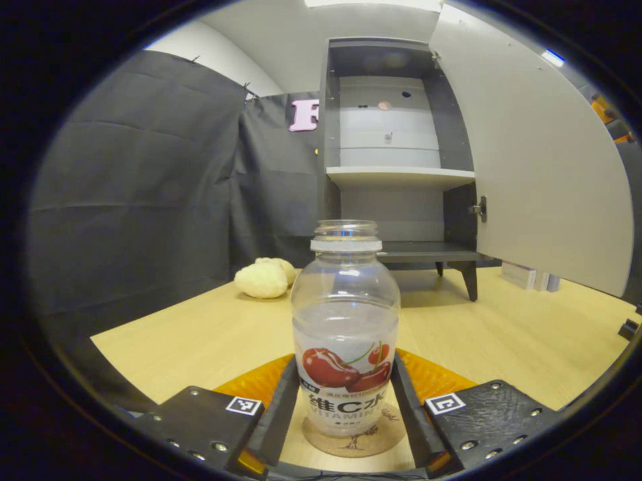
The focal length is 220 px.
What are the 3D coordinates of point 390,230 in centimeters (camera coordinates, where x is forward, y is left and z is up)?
(64.1, -21.5, 3.5)

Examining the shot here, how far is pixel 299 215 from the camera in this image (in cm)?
109.0

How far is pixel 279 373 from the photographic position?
0.356ft

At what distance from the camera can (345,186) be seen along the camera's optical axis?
1.804 feet

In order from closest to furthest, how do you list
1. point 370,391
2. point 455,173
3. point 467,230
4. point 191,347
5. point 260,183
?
point 370,391 → point 191,347 → point 455,173 → point 467,230 → point 260,183

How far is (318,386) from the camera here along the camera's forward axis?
3.83 inches

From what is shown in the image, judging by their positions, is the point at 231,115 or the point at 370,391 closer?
the point at 370,391

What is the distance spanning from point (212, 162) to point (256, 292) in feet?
3.043

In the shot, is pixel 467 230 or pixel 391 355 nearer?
pixel 391 355

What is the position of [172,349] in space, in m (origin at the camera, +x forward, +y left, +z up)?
(0.245, 0.253, -0.203)

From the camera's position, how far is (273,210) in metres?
1.100

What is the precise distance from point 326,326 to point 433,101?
0.883 m

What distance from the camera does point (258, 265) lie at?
1.814 ft

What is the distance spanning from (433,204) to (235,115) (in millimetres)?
1400

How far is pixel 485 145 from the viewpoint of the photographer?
0.991ft

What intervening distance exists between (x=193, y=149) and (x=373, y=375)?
47.80 inches

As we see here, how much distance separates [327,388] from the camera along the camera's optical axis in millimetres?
95

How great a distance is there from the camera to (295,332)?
11.1 cm

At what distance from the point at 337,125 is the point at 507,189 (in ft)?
1.784

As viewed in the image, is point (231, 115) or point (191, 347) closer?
point (191, 347)

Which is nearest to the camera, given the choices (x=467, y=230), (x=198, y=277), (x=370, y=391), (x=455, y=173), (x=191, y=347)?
(x=370, y=391)

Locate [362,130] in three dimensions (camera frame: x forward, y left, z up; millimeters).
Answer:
(675, -145, 458)

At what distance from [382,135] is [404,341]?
728 mm
